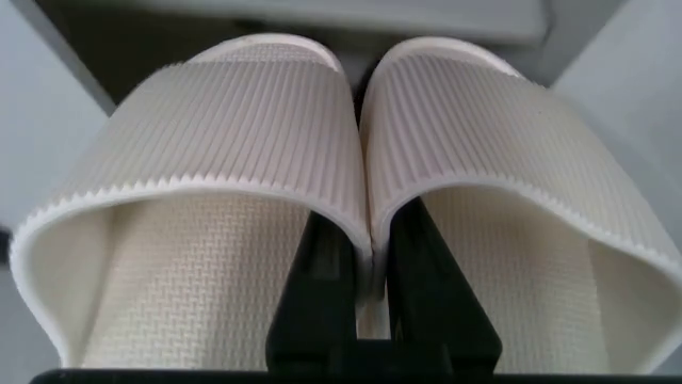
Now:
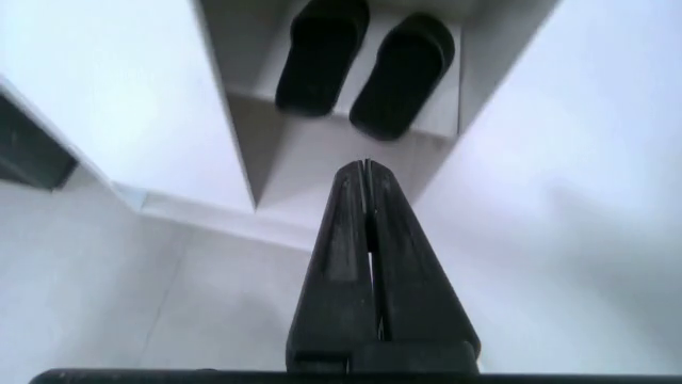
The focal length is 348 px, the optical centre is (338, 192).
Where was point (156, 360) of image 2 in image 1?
out of view
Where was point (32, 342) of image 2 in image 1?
out of view
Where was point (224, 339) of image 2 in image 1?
out of view
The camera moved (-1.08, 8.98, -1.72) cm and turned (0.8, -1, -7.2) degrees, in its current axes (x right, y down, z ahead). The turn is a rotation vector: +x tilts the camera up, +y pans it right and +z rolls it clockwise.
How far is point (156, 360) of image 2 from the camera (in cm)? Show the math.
Same point in image 1: out of view, so can't triangulate
Estimated depth ≈ 71.2 cm
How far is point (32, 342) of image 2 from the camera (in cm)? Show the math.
Same point in image 1: out of view, so can't triangulate
Estimated depth ≈ 70.9 cm
